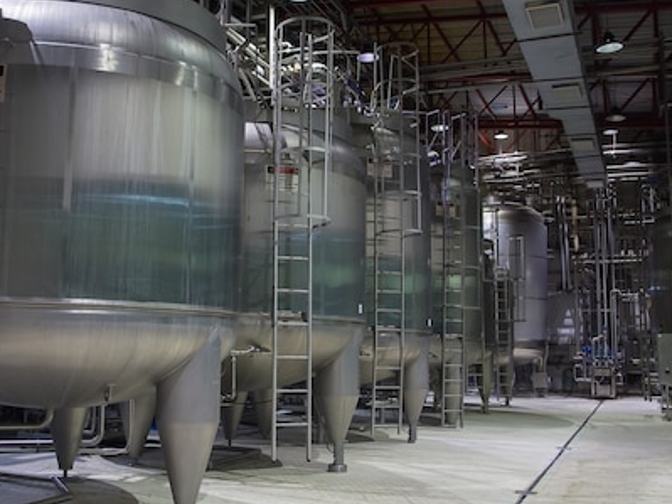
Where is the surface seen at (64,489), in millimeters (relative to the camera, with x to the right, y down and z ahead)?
(-2661, 2333, 8160)

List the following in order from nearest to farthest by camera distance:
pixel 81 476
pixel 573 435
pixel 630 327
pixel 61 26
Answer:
pixel 61 26 < pixel 81 476 < pixel 573 435 < pixel 630 327

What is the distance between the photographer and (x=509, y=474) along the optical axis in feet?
36.6

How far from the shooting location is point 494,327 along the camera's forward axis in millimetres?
20683

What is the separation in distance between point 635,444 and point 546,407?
8.94 m

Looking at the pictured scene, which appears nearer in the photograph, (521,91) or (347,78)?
(347,78)

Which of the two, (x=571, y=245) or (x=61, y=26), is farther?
(x=571, y=245)

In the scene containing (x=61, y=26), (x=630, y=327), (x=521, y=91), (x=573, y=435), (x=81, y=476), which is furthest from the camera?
(x=630, y=327)

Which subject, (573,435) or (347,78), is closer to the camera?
(347,78)

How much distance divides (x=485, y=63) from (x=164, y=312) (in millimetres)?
14713

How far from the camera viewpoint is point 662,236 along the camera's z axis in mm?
22588

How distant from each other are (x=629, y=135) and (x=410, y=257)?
1693cm

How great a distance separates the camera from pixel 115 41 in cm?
659

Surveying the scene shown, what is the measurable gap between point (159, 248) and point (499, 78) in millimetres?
16652

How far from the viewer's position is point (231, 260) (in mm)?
7616

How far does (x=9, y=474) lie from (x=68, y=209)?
418 centimetres

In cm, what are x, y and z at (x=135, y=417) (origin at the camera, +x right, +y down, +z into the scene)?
(-259, 213, 1077)

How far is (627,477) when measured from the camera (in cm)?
1138

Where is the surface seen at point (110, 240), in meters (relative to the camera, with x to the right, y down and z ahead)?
(-1.74, -0.09, 6.39)

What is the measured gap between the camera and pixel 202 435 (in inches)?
276

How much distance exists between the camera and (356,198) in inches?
449

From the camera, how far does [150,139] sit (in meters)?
6.67

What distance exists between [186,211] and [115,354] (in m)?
1.34
